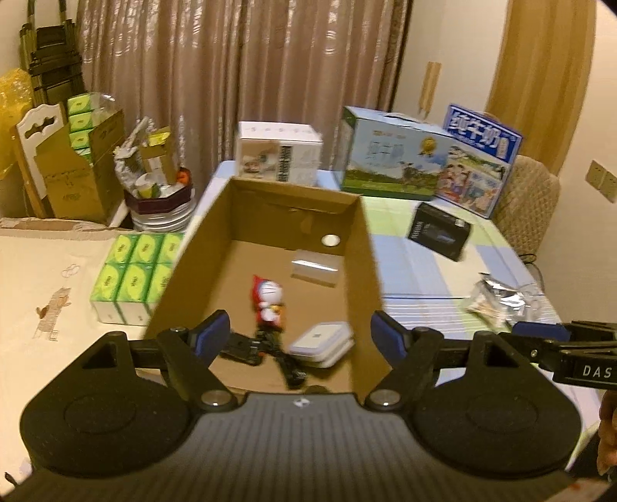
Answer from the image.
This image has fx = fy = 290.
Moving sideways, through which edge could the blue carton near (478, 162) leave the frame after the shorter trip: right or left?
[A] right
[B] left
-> A
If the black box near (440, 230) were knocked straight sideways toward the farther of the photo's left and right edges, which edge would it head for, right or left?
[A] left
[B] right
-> A
